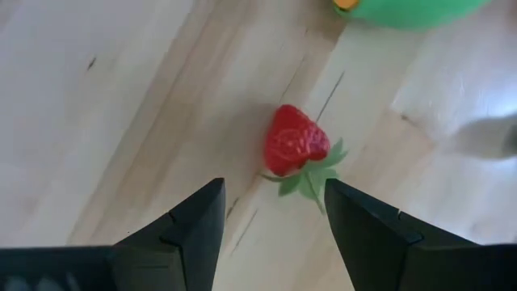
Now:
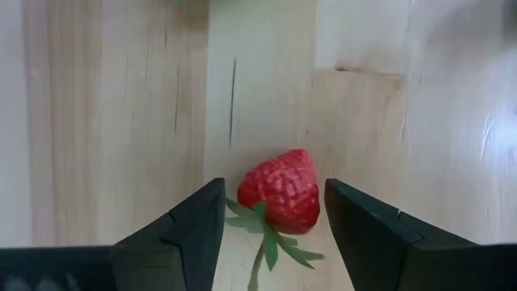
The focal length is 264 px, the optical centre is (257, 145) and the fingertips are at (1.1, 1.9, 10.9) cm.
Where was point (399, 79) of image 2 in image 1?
[434, 144]
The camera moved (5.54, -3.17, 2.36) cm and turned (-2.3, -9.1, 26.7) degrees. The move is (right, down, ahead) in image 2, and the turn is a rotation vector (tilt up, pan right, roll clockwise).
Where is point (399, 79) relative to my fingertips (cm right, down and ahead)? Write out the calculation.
Match in image 1: (434, 144)
Lens distortion: small
Without the rotation = (434, 144) rotated by (2.3, 9.1, -26.7) degrees = (477, 32)
Disparity in x = 477 − 399 = 78 px
Pixels from centre = 477 − 257 = 220 px
Depth = (focal length × move right − pixels from centre × move ahead) / disparity = (264 × 5.54 − 220 × 2.36) / 78 = (1462.56 − 519.2) / 78 = 943.36 / 78 = 12.1 cm
Right of the camera = (x − centre x) × depth / focal length = (399 − 257) × 12.1 / 264 = 6.5 cm
Down from the camera = (y − centre y) × depth / focal length = (79 − 145) × 12.1 / 264 = -3.0 cm
From the fingertips = (right, down, depth) − fingertips = (6.5, -3.0, 12.1) − (1.1, 1.9, 10.9) = (5.4, -4.9, 1.2) cm
Between the fingers? no
